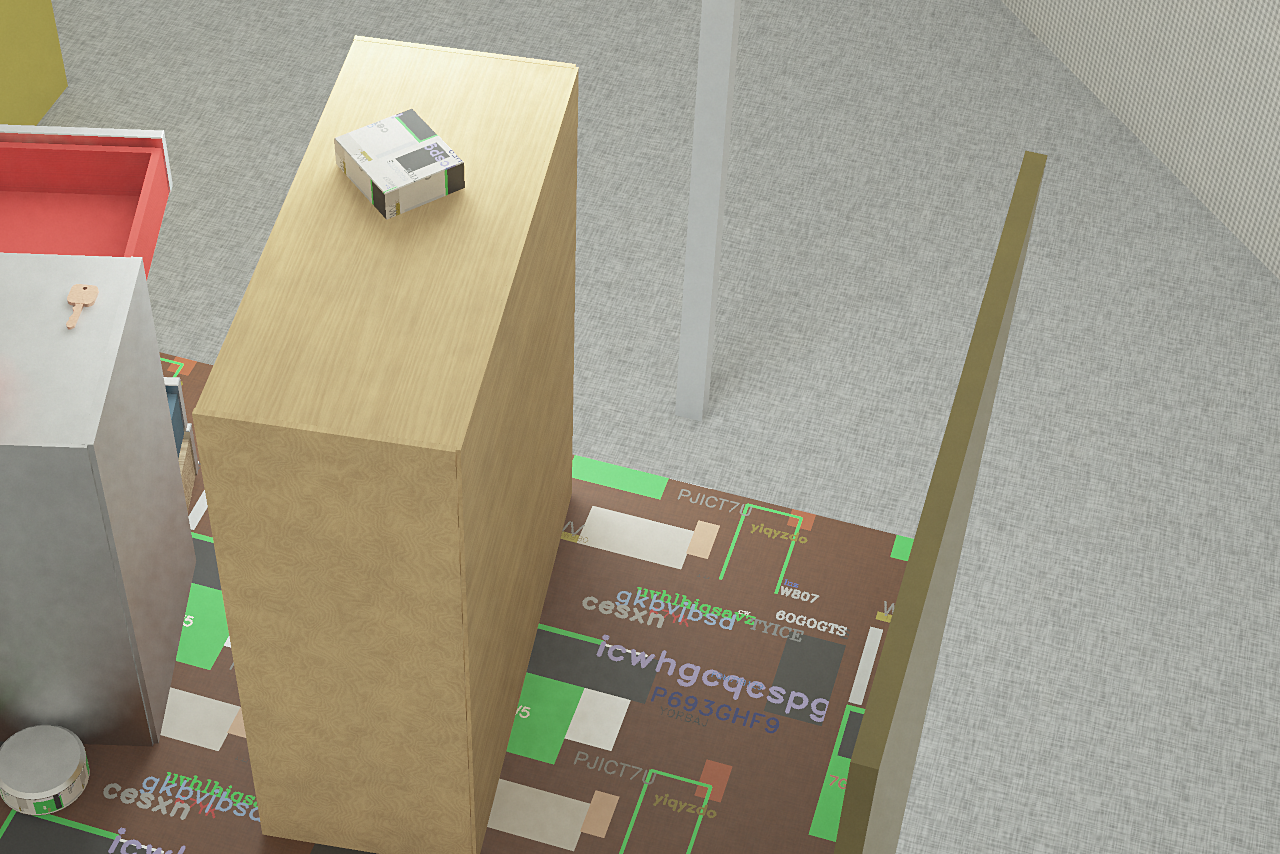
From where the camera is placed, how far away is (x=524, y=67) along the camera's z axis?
1.93m

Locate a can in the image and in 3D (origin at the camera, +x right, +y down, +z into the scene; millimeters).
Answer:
[42, 769], at (-560, 321, 2042)

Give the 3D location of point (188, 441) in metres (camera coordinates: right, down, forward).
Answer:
(-0.475, 0.015, 2.289)

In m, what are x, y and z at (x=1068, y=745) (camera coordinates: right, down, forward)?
(0.595, 0.442, 3.023)

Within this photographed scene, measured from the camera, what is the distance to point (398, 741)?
6.211 feet

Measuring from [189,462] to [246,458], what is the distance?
26.29 inches

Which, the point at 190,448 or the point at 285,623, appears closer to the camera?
the point at 285,623

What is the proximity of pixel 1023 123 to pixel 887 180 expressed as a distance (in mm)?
313

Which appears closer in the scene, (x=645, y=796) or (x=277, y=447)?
(x=277, y=447)

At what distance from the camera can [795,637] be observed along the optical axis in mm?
2224

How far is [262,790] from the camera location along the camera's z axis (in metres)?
1.99

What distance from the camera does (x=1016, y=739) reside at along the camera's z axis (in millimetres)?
3027

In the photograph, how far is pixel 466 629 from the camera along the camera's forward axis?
1767mm

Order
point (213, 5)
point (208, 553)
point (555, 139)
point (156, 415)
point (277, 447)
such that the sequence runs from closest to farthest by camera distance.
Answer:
1. point (277, 447)
2. point (555, 139)
3. point (156, 415)
4. point (208, 553)
5. point (213, 5)

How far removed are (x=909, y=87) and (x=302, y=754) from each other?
2.43 m

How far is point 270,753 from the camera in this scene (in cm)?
194.0

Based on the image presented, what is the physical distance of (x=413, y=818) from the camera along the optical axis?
6.490 ft

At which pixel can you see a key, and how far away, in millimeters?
(80,300), 1912 millimeters

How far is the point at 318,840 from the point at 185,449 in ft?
1.55
